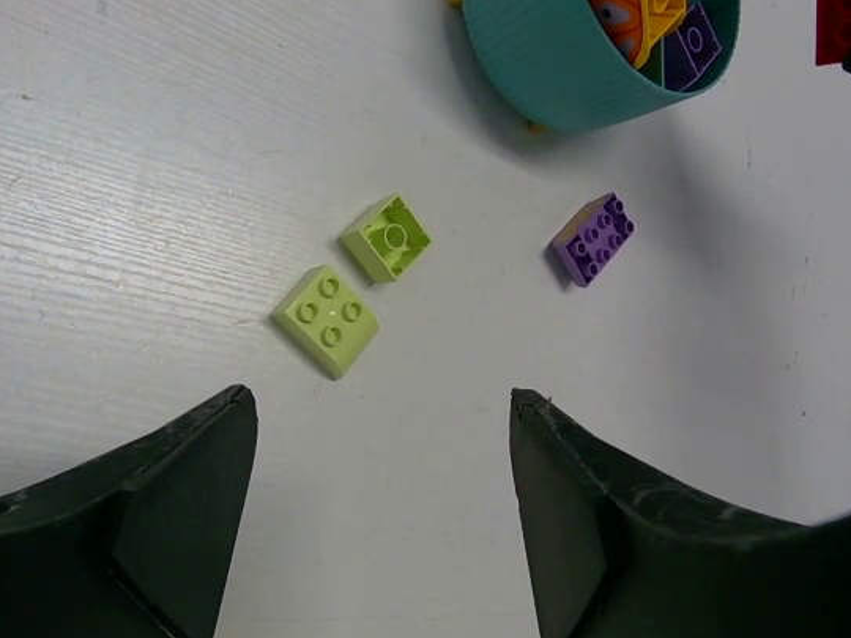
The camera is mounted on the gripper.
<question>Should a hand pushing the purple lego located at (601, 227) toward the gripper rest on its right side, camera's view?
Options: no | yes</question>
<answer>yes</answer>
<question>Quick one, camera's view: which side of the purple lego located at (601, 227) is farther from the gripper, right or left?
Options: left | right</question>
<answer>right</answer>
